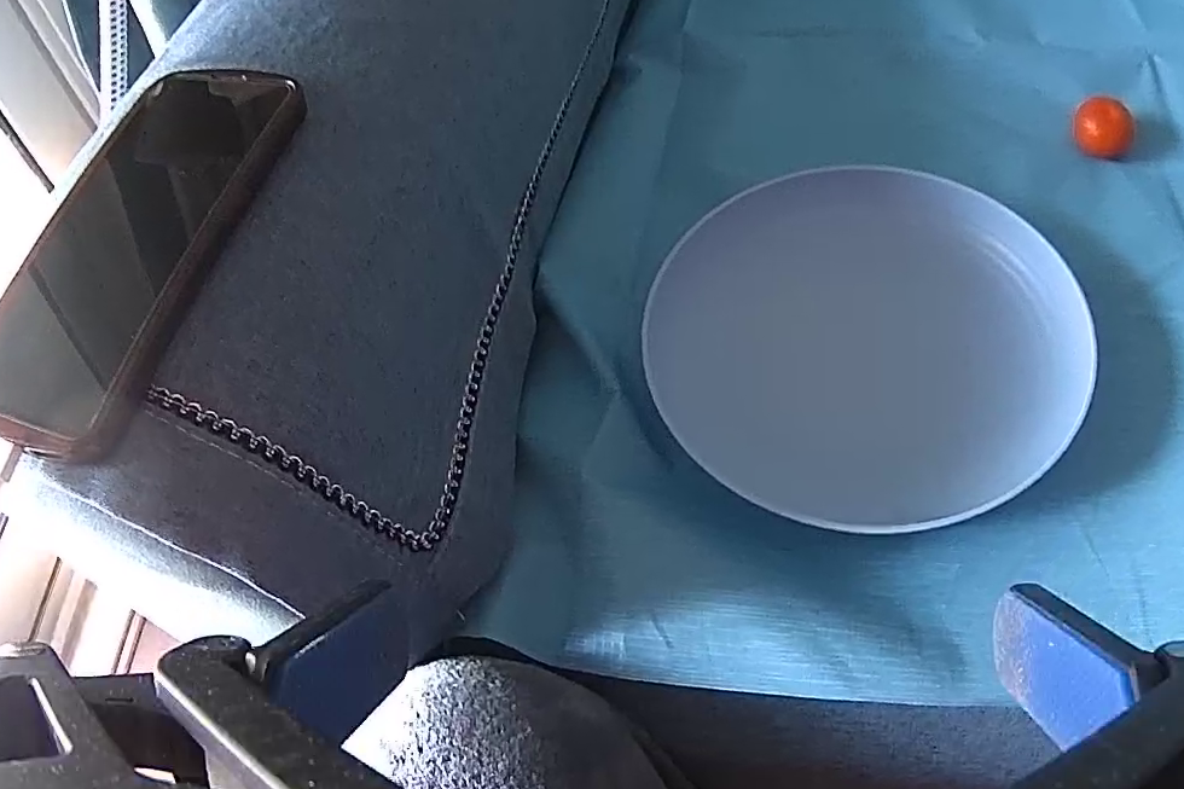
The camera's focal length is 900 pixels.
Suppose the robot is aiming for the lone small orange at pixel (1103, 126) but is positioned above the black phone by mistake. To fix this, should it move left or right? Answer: right
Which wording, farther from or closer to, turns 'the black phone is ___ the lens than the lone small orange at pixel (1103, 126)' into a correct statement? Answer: closer to
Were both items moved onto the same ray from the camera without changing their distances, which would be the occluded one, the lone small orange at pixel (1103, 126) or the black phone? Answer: the lone small orange
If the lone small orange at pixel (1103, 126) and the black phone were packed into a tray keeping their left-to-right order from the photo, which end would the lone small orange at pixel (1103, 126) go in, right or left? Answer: right
